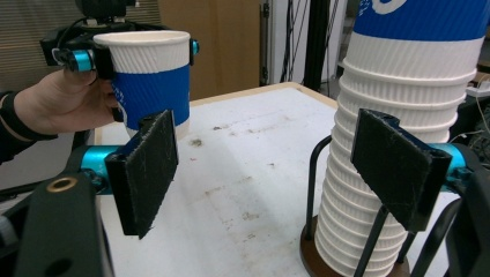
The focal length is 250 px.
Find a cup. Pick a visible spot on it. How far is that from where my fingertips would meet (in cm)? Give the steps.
Where the fingertips would meet: pixel (264, 152), depth ≈ 11.2 cm
Cup: pixel (150, 54), depth ≈ 18.1 cm
Ahead = object depth − fingertip depth = 18.1 − 11.2 = 6.9 cm
Right of the fingertips ≈ -7.7 cm
Down from the fingertips ≈ -6.7 cm
Distance = √(ahead² + right² + down²) = √(6.9² + (-7.7)² + (-6.7)²) = 12.3 cm
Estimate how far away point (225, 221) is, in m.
0.317
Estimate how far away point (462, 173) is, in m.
0.073
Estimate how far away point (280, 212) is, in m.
0.326
